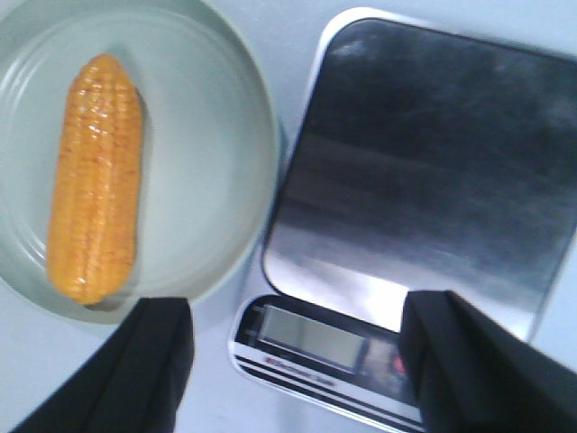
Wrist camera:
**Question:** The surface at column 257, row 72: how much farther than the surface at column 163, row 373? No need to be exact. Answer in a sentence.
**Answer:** That's about 14 cm.

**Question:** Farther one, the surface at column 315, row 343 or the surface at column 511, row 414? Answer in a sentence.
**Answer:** The surface at column 315, row 343 is further away.

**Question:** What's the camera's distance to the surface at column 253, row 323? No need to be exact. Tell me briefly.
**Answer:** Depth: 24 cm.

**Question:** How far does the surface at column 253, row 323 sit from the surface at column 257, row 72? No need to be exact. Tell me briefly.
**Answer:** Close to 13 cm.

